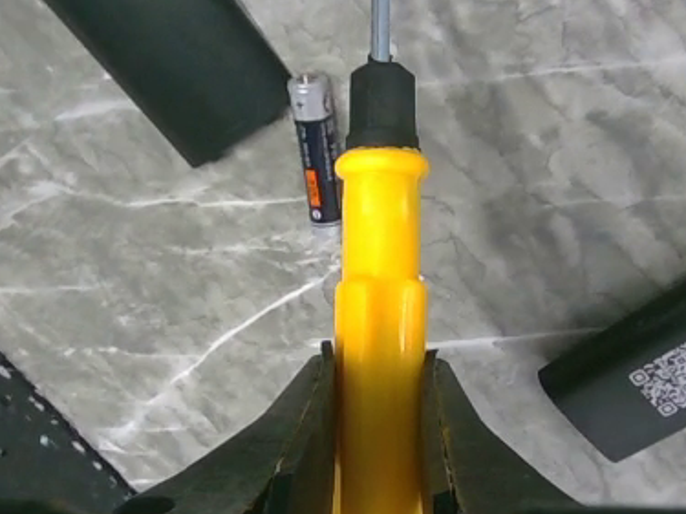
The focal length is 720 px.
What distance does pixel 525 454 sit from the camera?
0.230 metres

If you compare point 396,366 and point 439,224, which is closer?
point 396,366

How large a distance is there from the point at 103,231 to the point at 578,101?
5.65 inches

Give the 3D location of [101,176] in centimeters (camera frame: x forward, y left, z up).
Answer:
(21.6, 7.0, 2.3)

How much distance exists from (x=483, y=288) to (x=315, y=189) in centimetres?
5.6

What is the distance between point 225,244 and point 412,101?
0.093 metres

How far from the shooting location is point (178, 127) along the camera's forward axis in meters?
0.197

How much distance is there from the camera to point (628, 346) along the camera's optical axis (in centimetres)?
18.8

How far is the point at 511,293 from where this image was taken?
20.4cm

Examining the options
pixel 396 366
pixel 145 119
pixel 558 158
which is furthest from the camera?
pixel 145 119

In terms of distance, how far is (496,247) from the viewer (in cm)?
19.8

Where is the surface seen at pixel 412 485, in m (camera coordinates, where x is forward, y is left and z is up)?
(0.134, -0.013, -0.043)

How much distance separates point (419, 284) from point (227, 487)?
6.6 cm

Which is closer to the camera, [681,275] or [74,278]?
[681,275]

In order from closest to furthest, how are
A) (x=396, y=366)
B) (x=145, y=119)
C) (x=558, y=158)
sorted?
(x=396, y=366), (x=558, y=158), (x=145, y=119)

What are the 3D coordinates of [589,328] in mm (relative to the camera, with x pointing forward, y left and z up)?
(203, -72, -21)

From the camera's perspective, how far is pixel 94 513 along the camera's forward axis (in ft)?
0.942

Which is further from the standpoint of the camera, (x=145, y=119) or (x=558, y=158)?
(x=145, y=119)

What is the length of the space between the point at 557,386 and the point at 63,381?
170mm

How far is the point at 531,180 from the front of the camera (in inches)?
7.36

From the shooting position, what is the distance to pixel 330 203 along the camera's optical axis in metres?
0.194

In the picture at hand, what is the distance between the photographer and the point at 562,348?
209mm

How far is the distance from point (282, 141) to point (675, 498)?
170mm
